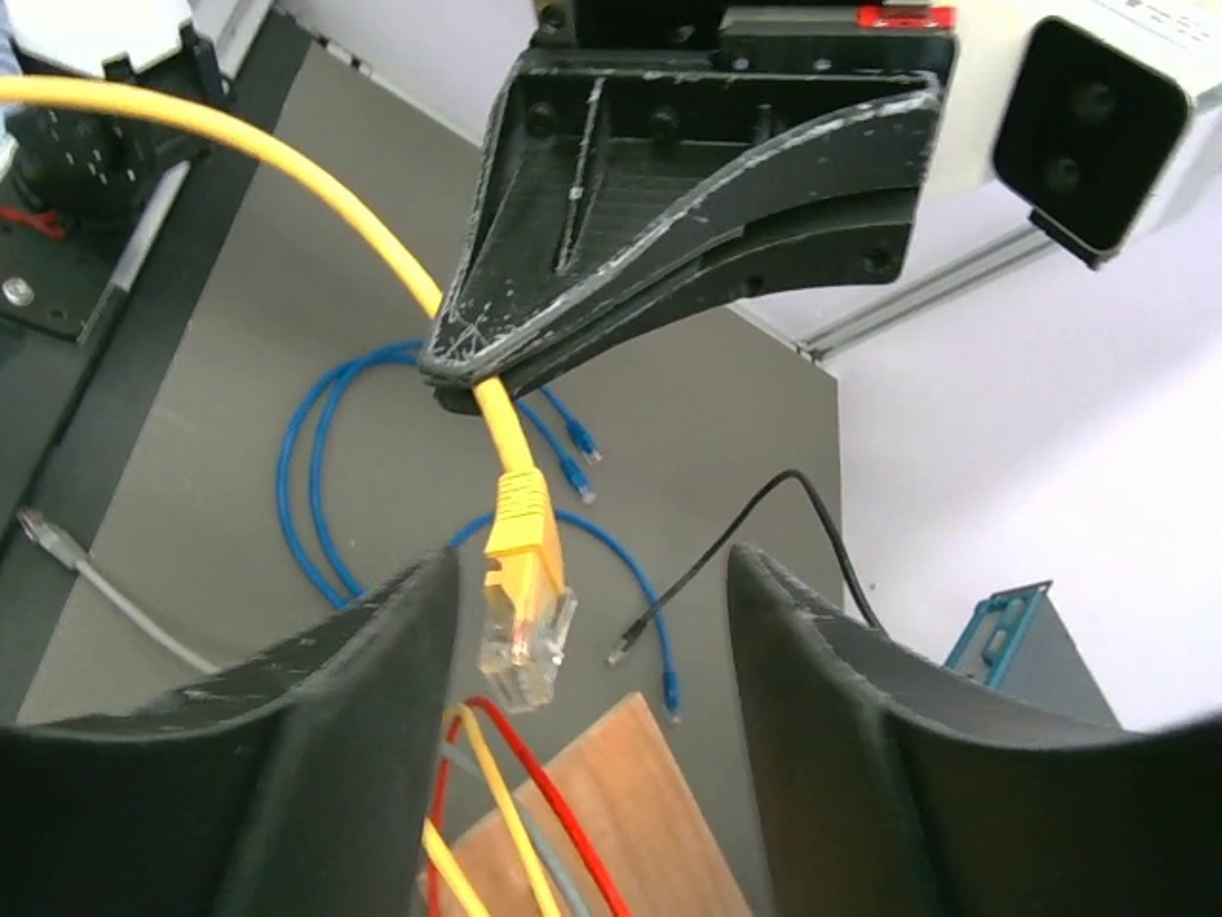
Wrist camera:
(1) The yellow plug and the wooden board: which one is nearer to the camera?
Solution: the yellow plug
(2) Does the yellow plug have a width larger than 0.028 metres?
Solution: no
